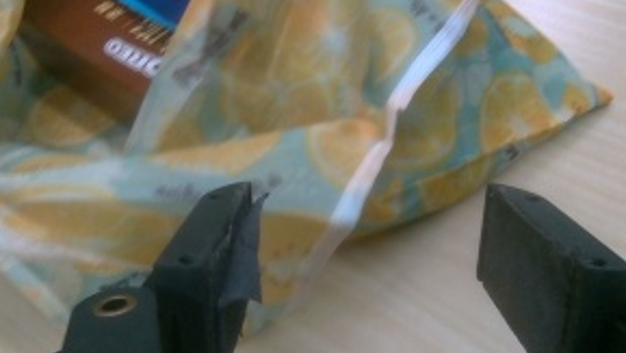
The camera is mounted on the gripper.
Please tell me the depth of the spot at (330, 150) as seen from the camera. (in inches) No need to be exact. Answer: 6
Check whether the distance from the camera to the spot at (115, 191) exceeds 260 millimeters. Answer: Nope.
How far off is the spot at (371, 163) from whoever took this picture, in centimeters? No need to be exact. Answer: 15
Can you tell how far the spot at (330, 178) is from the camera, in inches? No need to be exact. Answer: 6
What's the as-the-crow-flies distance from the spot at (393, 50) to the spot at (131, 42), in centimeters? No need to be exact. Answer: 12
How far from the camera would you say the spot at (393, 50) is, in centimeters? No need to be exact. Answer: 18
